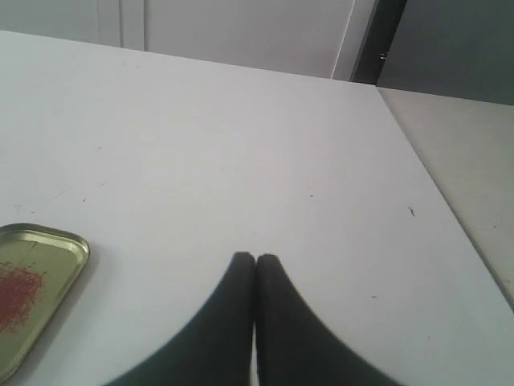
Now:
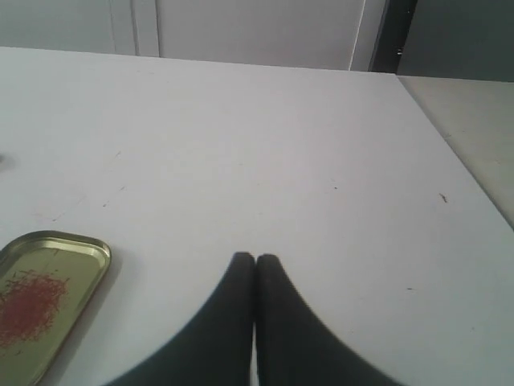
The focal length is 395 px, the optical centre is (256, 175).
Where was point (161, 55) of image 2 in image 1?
[146, 47]
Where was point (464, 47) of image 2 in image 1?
[442, 64]
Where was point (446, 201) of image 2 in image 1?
[413, 214]
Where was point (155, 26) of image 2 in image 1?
[142, 18]
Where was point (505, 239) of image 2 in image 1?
[464, 253]
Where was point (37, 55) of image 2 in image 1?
[19, 38]
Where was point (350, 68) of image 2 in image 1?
[333, 75]
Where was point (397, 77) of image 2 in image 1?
[377, 89]
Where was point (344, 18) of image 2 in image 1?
[330, 27]
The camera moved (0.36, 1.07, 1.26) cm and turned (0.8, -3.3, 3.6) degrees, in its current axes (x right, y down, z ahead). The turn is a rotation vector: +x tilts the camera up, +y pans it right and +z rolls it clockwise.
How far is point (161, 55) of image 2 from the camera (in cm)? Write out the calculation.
Same point in image 1: (146, 47)
Lens distortion: small
Without the rotation = (146, 47) rotated by (-0.8, 3.3, -3.6) degrees = (163, 61)
Shift in y = 61 - 55 = 6 px, too small to triangulate
Depth ~ 81.4 cm
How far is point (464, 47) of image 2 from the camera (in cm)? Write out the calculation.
Same point in image 1: (442, 64)
Lens distortion: small
Without the rotation = (442, 64) rotated by (-0.8, 3.3, -3.6) degrees = (462, 54)
Shift in y = 54 - 47 = 7 px, too small to triangulate
Depth ~ 81.4 cm
